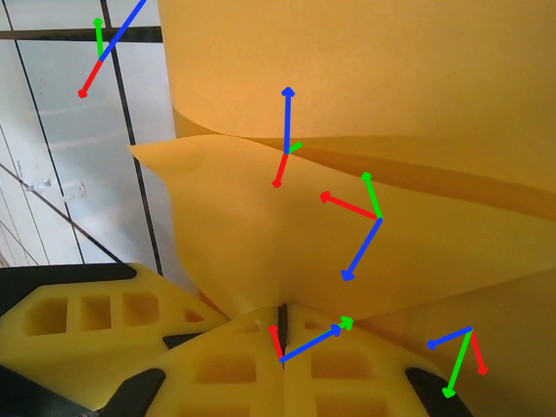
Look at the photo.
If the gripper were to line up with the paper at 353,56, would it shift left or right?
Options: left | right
right
